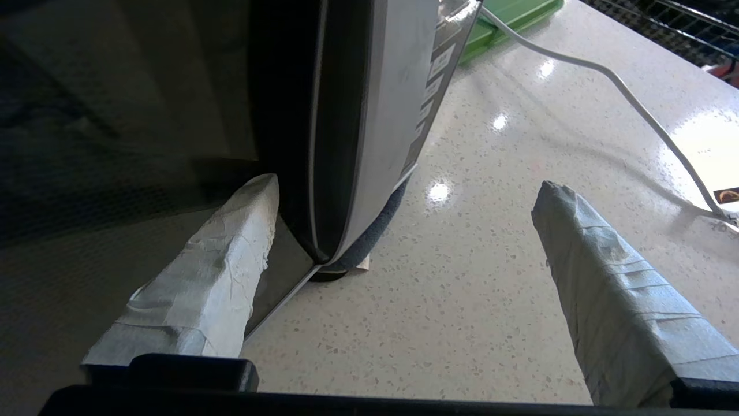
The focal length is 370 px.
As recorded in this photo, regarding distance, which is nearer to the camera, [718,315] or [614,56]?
[718,315]

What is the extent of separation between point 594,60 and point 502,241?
32.0cm

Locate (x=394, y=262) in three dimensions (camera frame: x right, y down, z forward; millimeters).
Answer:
(18, 42, 294)

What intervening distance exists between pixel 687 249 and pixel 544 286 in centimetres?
16.8

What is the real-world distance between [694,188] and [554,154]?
160 mm

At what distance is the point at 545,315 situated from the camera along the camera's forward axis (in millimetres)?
296

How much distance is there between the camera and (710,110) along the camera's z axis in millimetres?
464

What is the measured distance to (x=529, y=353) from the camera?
0.914 ft

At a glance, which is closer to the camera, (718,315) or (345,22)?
(345,22)

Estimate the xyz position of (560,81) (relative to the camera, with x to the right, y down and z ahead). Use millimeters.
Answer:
(227, -153, 442)

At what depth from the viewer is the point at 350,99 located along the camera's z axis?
0.337 feet

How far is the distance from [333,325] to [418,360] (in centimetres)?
6.4

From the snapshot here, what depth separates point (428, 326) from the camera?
274 millimetres

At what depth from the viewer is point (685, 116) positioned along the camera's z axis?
0.450m

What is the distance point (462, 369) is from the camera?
0.861ft

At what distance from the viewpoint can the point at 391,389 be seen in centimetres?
24.6

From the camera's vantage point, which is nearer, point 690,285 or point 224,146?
point 224,146
